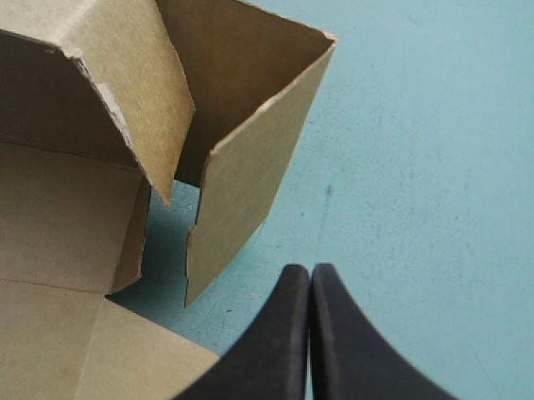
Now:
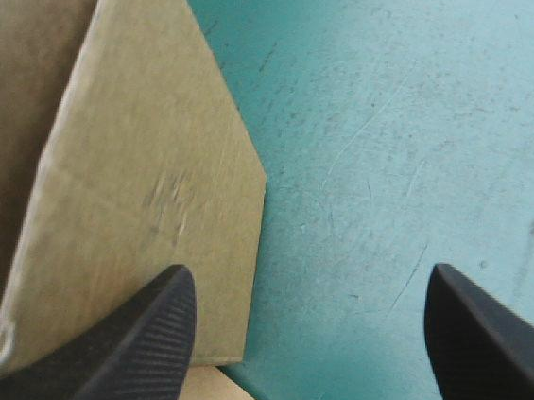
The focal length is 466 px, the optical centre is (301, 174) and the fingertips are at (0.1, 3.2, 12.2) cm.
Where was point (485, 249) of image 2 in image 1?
[303, 205]
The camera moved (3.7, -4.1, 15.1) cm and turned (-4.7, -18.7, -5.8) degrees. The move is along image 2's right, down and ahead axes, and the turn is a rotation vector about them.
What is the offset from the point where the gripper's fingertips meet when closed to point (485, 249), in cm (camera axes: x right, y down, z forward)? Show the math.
Same point in image 1: (303, 205)
Lens distortion: small
Corrected for the turn = (303, 205) rotated by (4.7, 18.7, 5.8) degrees = (459, 175)
Parallax in y = 175 - 249 = -74 px
Pixels from centre = 175 - 174 = 1 px
Depth = (focal length * move down - pixels from centre * move ahead) / parallax = (466 * (-4.1) - 1 * 15.1) / (-74) = (-1910.6 - 15.1) / (-74) = -1925.7 / (-74) = 26.0 cm
Right of the camera = (x - centre x) * depth / focal length = (485 - 301) * 26.0 / 466 = 10.3 cm
Down from the camera = (y - centre y) * depth / focal length = (249 - 174) * 26.0 / 466 = 4.2 cm
Offset = (right, down, depth) - fingertips = (10.3, 4.2, 26.0) - (0.1, 3.2, 12.2) = (10.2, 1.0, 13.8) cm
Between the fingers? no
